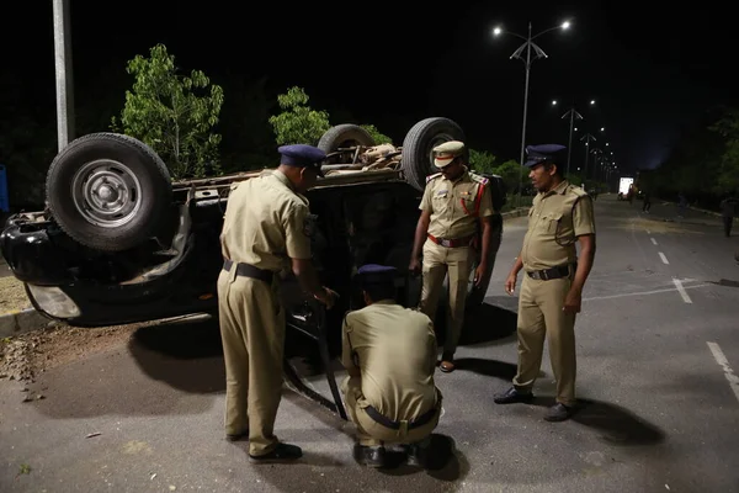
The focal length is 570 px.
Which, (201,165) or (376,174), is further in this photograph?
(201,165)

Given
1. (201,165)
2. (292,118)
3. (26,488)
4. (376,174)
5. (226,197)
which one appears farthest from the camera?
(292,118)

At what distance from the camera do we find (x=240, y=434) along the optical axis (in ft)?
11.1

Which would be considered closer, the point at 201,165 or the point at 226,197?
the point at 226,197

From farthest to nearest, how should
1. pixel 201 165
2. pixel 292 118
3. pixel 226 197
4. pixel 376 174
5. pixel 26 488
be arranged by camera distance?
pixel 292 118
pixel 201 165
pixel 376 174
pixel 226 197
pixel 26 488

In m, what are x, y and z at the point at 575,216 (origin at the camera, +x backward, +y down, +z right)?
(-3.55, -0.19, 1.29)

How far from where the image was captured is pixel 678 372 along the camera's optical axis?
182 inches

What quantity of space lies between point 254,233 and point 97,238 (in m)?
1.54

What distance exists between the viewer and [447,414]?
3.78 meters

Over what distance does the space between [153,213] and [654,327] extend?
5.06 metres

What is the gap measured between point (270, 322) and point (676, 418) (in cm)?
279

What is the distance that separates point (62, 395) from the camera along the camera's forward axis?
4016 mm

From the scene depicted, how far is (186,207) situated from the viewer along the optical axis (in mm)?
4152

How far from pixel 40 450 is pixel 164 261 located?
1472 millimetres

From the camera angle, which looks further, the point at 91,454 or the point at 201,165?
the point at 201,165

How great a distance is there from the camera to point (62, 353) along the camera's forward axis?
4.81 metres

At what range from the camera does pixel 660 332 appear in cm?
579

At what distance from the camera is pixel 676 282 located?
332 inches

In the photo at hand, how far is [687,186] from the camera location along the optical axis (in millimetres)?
44125

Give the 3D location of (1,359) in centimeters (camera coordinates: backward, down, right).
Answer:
(-461, 92, -299)

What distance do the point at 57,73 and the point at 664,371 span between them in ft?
22.0

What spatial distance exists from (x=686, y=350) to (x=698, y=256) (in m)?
7.23

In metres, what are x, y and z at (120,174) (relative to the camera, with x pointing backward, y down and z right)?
(-4.04, -0.51, -1.78)
